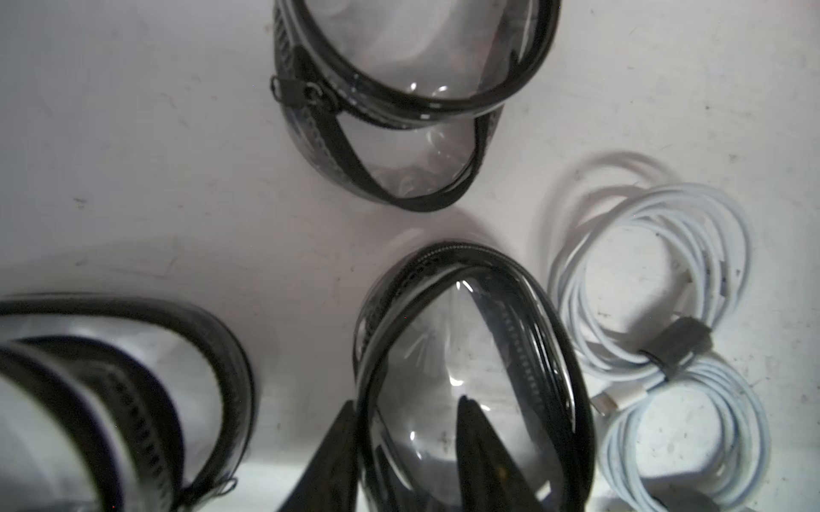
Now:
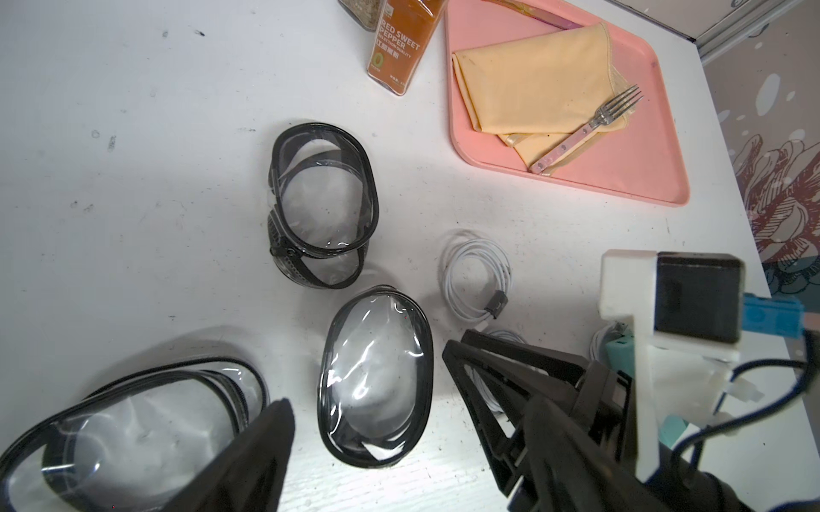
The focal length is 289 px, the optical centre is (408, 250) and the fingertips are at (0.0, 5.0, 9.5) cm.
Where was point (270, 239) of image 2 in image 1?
[276, 60]
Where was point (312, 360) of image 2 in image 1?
[339, 345]
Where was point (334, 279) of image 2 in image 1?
[408, 187]
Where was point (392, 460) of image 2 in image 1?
out of view
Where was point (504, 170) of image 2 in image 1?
out of view
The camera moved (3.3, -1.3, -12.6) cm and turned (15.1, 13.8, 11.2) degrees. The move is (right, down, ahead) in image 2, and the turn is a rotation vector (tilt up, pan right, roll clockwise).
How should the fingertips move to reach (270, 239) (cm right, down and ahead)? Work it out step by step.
Match in image 1: (276, 60)
Lens distortion: small
With the camera's turn undone = (276, 60) rotated by (-15.1, -13.8, -11.2) degrees = (173, 170)
Disparity in x = 173 - 270 = -97 px
Pixels from centre = 173 - 408 = -235 px
Depth = (focal length * move right - pixels from centre * move ahead) / disparity = (289 * 3.3 - (-235) * (-12.6)) / (-97) = (953.7 - 2961) / (-97) = -2007.3 / (-97) = 20.7 cm
Right of the camera = (x - centre x) * depth / focal length = (270 - 408) * 20.7 / 289 = -9.9 cm
Down from the camera = (y - centre y) * depth / focal length = (239 - 250) * 20.7 / 289 = -0.8 cm
From the fingertips = (right, down, depth) - fingertips = (-9.9, -0.8, 20.7) - (0.0, 5.0, 9.5) = (-9.9, -5.8, 11.2) cm
Between the fingers? no
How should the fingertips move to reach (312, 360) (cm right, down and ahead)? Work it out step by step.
Match in image 1: (339, 345)
Lens distortion: small
With the camera's turn undone = (339, 345) rotated by (-15.1, -13.8, -11.2) degrees = (276, 478)
Disparity in y = 478 - 360 = 118 px
Pixels from centre = 478 - 250 = 228 px
Depth = (focal length * move down - pixels from centre * move ahead) / disparity = (289 * (-1.3) - 228 * (-12.6)) / 118 = (-375.7 - (-2872.8)) / 118 = 2497.1 / 118 = 21.2 cm
Right of the camera ~ -7.0 cm
Down from the camera ~ 7.6 cm
From the fingertips = (right, down, depth) - fingertips = (-7.0, 7.6, 21.2) - (0.0, 5.0, 9.5) = (-7.0, 2.6, 11.7) cm
Between the fingers? no
